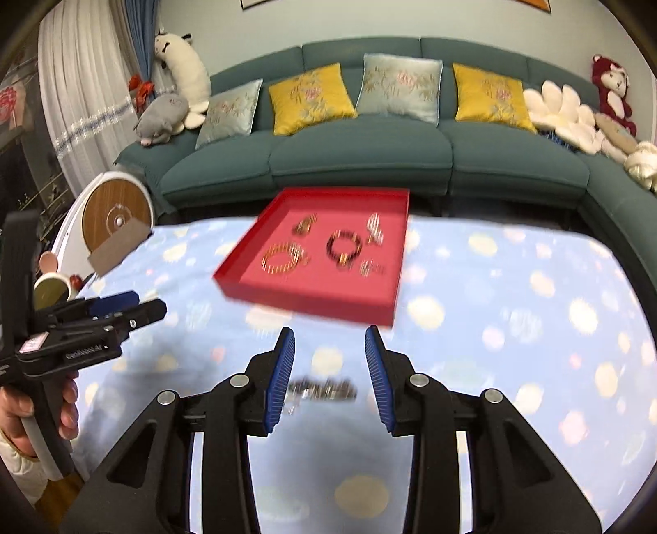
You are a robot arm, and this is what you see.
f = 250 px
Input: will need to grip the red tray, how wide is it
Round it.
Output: 10 inches
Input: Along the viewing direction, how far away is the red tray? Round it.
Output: 11 inches
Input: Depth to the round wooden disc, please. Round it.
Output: 36 inches
